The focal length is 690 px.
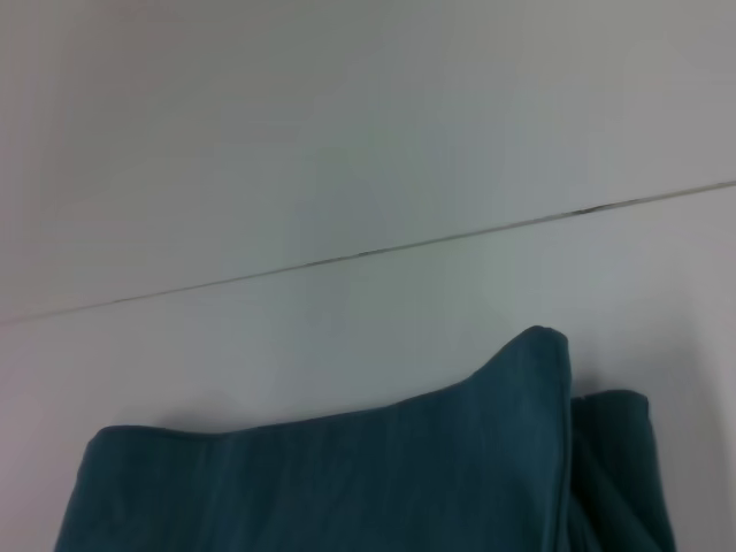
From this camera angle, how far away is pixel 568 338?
0.283m

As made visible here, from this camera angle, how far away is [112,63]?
620mm

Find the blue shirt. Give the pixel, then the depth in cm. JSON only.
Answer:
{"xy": [533, 367], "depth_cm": 25.4}

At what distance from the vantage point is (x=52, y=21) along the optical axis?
0.745m

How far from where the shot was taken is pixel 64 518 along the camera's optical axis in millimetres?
327

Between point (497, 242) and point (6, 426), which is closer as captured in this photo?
point (497, 242)

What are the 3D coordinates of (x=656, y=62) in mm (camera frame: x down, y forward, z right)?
(-103, 334, 133)

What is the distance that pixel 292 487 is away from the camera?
0.293 meters

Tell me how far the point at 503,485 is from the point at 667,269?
109 millimetres

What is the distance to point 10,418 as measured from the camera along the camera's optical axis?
1.402 feet

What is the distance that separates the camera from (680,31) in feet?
1.105

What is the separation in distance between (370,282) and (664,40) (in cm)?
18.3

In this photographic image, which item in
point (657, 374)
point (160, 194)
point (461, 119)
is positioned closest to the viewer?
point (657, 374)

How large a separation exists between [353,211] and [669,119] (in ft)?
0.530

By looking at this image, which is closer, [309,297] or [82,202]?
[309,297]

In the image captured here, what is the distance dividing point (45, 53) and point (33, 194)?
0.222m

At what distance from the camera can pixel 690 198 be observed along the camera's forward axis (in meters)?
0.289

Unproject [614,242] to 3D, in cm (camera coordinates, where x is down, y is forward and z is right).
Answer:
(-1.5, 29.5, 10.1)
